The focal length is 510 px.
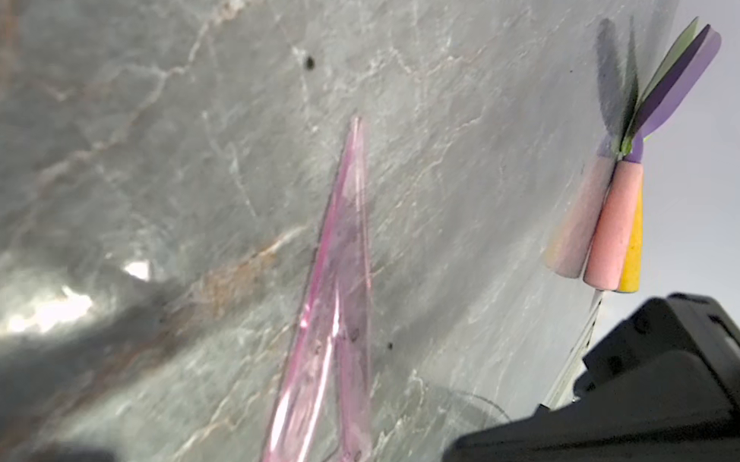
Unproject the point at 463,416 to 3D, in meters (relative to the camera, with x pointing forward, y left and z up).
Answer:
(0.297, -0.046, -0.093)

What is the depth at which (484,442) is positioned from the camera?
0.515 feet

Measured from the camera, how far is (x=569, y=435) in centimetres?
15.7

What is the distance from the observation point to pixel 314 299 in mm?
131

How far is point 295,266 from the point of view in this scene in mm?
120

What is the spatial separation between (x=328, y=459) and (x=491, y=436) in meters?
0.049

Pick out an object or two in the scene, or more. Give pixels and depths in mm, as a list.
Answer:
- pink triangle ruler (317,393): 147 mm

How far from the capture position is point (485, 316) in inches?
10.61

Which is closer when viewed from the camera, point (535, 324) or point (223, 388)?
point (223, 388)

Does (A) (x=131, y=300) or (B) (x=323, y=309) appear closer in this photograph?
(A) (x=131, y=300)

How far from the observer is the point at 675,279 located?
2.076 ft

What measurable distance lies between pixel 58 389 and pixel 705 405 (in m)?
0.163

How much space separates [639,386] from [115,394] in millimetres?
144

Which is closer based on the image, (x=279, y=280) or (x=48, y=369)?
(x=48, y=369)

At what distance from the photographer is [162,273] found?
8.5 centimetres

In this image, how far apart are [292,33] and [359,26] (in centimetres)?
2.3

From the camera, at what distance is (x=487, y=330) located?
0.280 meters

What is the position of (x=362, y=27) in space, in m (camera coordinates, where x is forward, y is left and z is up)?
(0.115, 0.002, 0.042)
